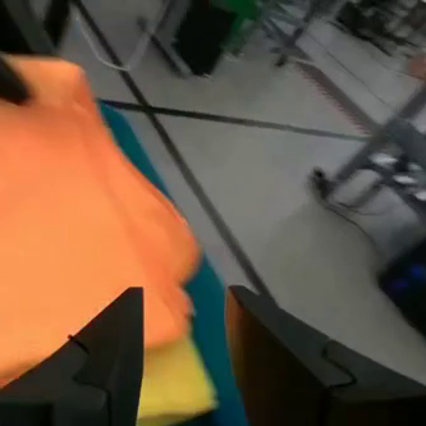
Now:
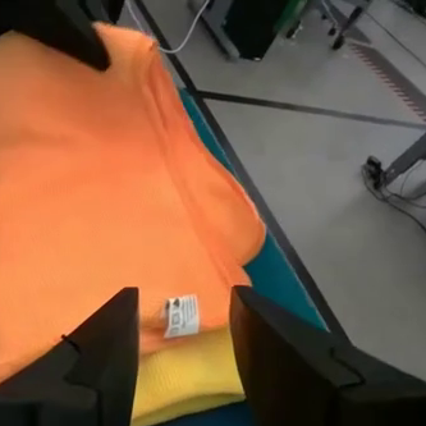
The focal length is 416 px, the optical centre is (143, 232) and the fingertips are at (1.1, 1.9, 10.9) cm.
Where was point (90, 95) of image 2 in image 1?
[15, 126]
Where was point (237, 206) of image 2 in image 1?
[172, 228]
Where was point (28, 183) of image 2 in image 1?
out of view
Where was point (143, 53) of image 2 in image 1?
[68, 84]
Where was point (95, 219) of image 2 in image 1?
[32, 245]
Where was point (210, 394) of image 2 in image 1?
[151, 417]
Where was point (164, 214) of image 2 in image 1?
[103, 237]
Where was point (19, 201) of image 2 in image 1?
out of view
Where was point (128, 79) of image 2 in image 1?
[53, 111]
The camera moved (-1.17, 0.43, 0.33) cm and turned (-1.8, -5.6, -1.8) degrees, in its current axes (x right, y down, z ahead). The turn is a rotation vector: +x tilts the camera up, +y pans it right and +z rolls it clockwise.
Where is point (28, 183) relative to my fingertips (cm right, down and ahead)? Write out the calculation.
Match in image 1: out of view, so can't triangulate
Depth by eye ≈ 21.6 cm
Right of the camera = (x - centre x) × depth / focal length = (28 - 143) × 21.6 / 416 = -6.0 cm
Down from the camera = (y - centre y) × depth / focal length = (183 - 232) × 21.6 / 416 = -2.5 cm
Offset = (right, down, depth) - fingertips = (-6.0, -2.5, 21.6) - (1.1, 1.9, 10.9) = (-7.1, -4.4, 10.7) cm
Between the fingers? no
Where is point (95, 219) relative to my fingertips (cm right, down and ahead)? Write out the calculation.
Match in image 1: (32, 245)
Lens distortion: small
Corrected for the turn = (32, 245) rotated by (1.8, 5.6, 1.8) degrees = (74, 229)
Shift in x = 74 - 95 = -21 px
Pixels from centre = 74 - 143 = -69 px
Depth = (focal length × move right - pixels from centre × move ahead) / shift = (416 × (-1.17) - (-69) × 0.33) / (-21) = (-486.72 - (-22.77)) / (-21) = -463.95 / (-21) = 22.1 cm
Right of the camera = (x - centre x) × depth / focal length = (95 - 143) × 22.1 / 416 = -2.6 cm
Down from the camera = (y - centre y) × depth / focal length = (219 - 232) × 22.1 / 416 = -0.7 cm
Offset = (right, down, depth) - fingertips = (-2.6, -0.7, 22.1) - (1.1, 1.9, 10.9) = (-3.7, -2.6, 11.2) cm
Between the fingers? no
